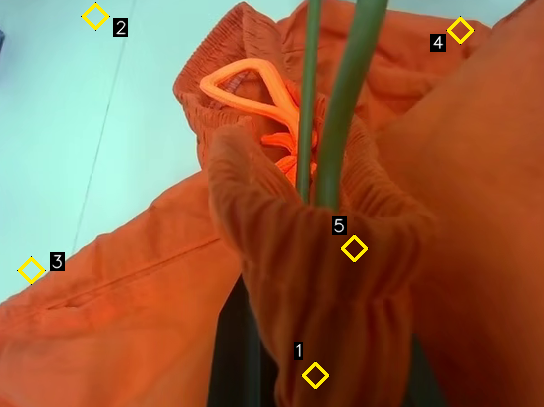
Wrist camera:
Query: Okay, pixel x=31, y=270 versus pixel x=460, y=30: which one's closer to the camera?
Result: pixel x=460, y=30
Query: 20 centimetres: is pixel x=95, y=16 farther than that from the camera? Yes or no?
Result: yes
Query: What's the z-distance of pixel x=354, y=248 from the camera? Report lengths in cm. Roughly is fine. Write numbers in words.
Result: seven centimetres
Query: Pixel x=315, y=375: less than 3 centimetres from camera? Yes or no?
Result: no
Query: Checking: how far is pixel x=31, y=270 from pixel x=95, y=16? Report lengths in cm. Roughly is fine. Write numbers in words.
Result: thirty-one centimetres
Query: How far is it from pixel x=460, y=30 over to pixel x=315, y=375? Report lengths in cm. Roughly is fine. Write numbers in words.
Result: seventeen centimetres
